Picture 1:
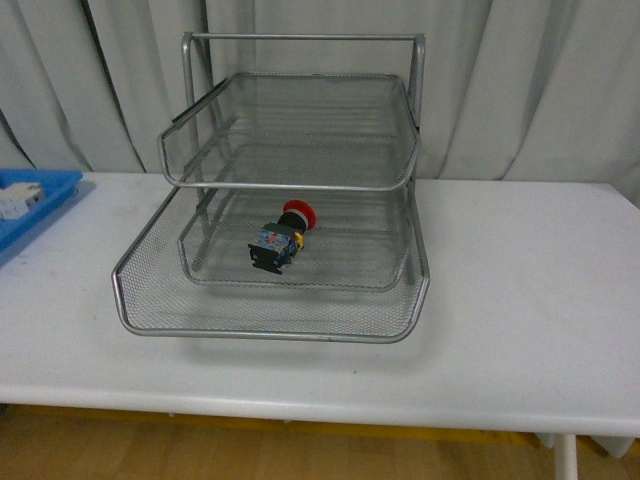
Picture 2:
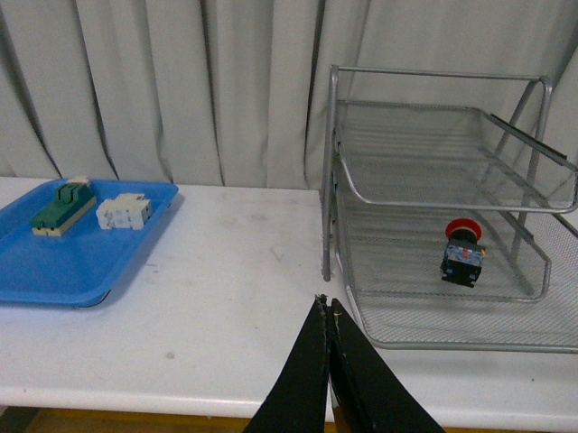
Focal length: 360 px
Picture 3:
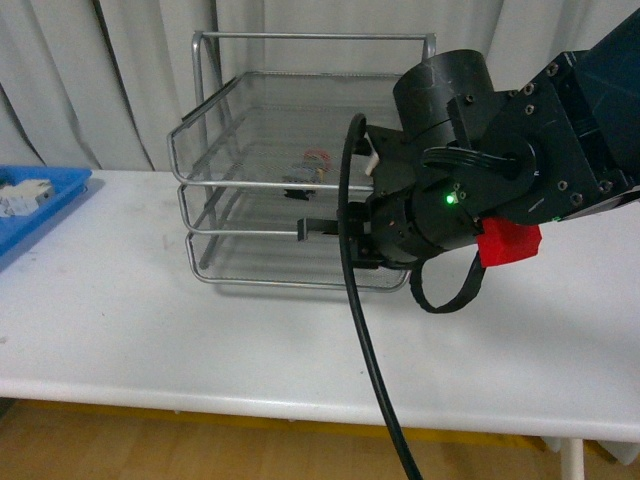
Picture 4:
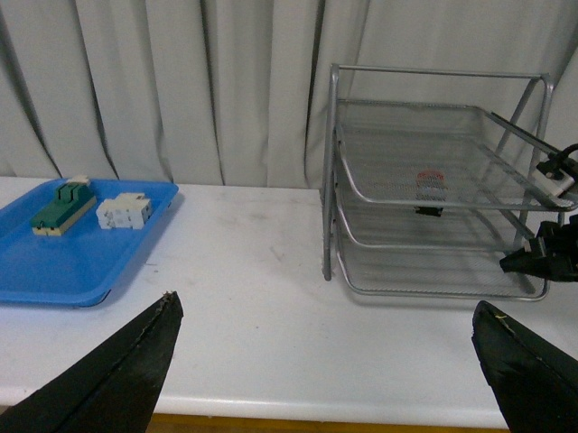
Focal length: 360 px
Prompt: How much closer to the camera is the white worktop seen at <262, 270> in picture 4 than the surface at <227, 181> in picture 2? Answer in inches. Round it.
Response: 9 inches

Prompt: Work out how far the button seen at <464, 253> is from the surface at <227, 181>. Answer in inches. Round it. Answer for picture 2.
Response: 19 inches

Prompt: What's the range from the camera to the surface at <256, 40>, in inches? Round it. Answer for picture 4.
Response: 23 inches

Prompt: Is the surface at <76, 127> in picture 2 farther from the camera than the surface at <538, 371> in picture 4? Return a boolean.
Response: true

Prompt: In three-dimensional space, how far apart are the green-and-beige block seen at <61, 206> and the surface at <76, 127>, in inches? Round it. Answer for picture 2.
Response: 7 inches

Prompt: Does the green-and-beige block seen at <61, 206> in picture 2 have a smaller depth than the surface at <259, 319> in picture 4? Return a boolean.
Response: false

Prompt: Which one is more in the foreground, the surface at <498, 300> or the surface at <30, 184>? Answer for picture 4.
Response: the surface at <498, 300>

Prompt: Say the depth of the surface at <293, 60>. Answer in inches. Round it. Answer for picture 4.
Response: 23 inches

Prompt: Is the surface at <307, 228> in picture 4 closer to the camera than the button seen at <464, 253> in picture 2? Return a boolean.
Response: false

